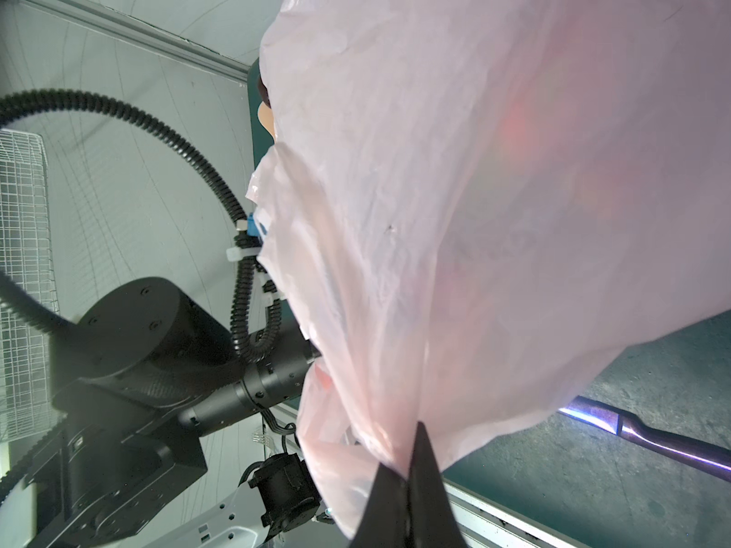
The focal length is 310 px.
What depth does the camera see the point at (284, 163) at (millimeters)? 119mm
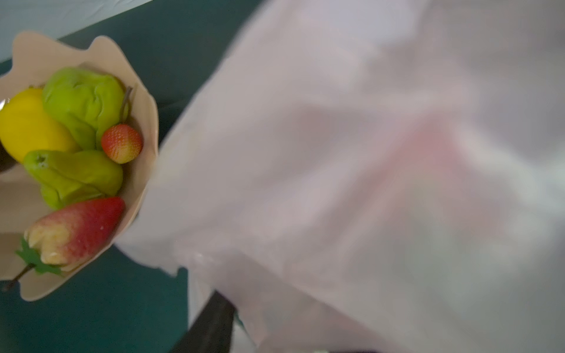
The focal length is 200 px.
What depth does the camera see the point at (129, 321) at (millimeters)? 224mm
